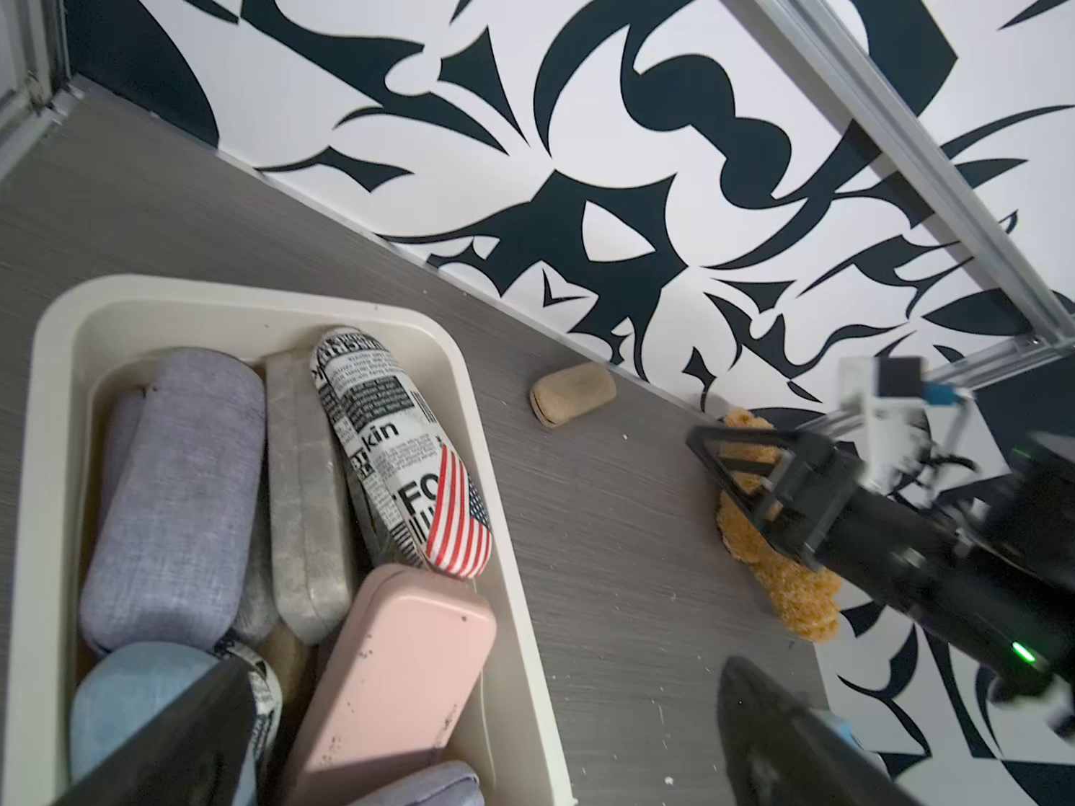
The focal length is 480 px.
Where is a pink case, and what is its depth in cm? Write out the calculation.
Location: (404, 665)
Edge pixels: (316, 688), (446, 743)
Size in the image = √((446 - 316)² + (743 - 688)²) = 141 px
True size ≈ 7.2 cm
Distance = focal length · true size / size in the image = 480 · 7.2 / 141 = 24.5 cm
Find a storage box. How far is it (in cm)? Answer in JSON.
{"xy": [120, 319], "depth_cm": 23.6}
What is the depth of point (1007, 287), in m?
0.597
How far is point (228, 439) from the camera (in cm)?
25.4
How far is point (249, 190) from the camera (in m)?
0.512
